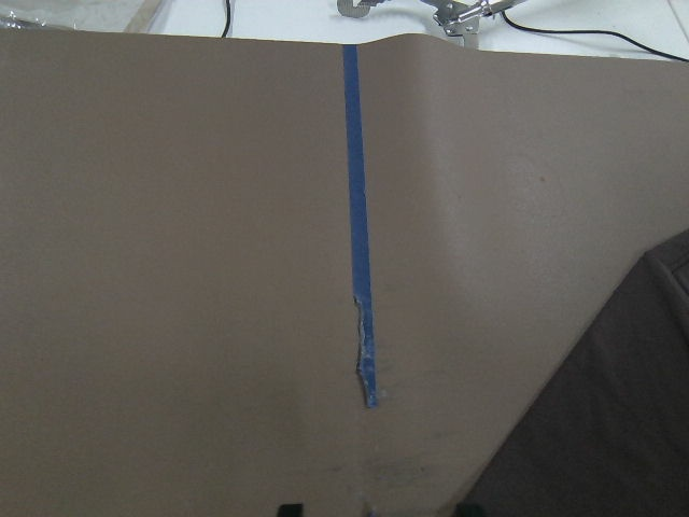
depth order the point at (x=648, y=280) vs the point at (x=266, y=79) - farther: The point at (x=266, y=79).
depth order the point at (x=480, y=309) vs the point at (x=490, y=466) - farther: The point at (x=480, y=309).
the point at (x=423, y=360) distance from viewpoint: 10.3 inches.
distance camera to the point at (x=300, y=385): 9.9 inches.
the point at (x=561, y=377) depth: 10.4 inches.
